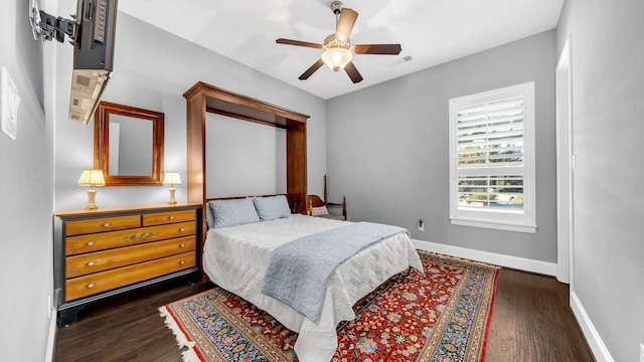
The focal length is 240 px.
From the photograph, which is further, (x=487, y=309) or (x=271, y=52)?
(x=271, y=52)

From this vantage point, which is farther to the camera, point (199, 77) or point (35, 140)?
point (199, 77)

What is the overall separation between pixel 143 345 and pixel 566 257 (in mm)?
4126

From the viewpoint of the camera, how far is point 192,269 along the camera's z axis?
9.00 ft

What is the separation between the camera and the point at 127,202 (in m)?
2.65

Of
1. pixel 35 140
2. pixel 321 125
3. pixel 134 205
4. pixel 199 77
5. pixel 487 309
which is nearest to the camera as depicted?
pixel 35 140

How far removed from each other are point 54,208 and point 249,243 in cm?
177

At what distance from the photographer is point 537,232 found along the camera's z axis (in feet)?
9.84

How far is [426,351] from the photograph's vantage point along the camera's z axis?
1.69 m

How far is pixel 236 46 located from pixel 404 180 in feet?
10.5

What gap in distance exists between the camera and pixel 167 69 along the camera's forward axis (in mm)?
2953

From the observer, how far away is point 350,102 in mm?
4801

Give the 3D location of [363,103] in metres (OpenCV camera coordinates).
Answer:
(0.79, -1.47, 4.60)

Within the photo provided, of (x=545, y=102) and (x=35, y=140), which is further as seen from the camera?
(x=545, y=102)

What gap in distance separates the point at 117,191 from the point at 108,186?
95 millimetres

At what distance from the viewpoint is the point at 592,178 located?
1755 millimetres

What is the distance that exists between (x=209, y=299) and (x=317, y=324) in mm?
1356

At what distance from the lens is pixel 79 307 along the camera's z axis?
6.61 feet

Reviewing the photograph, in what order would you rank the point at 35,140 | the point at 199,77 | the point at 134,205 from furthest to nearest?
the point at 199,77 → the point at 134,205 → the point at 35,140

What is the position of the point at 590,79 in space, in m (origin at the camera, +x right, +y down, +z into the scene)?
(1.94, -0.73, 1.77)

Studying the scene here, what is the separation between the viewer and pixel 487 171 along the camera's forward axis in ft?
10.8

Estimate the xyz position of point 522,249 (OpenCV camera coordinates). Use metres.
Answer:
(2.54, 0.87, 3.10)

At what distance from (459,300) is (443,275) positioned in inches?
23.4
